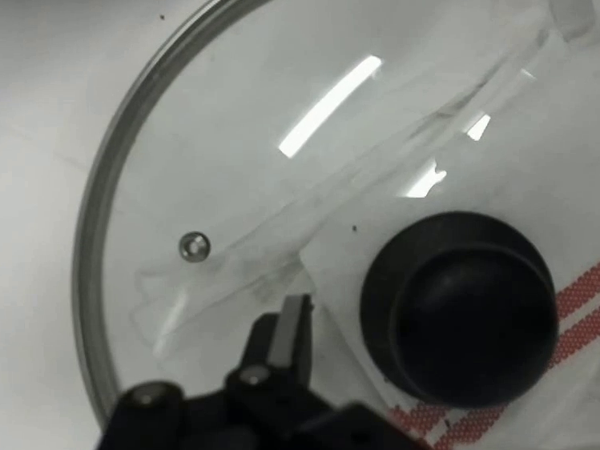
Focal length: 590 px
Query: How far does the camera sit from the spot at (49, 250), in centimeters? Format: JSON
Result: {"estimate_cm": 21.9}
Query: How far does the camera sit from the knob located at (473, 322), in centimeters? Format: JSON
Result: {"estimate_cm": 16.5}
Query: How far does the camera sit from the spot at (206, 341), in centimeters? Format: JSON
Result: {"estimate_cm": 21.6}
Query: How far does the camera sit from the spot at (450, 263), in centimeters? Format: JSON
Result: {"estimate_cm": 16.6}
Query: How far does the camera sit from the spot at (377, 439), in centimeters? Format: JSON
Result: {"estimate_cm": 8.9}
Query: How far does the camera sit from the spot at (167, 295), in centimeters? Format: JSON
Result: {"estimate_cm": 21.7}
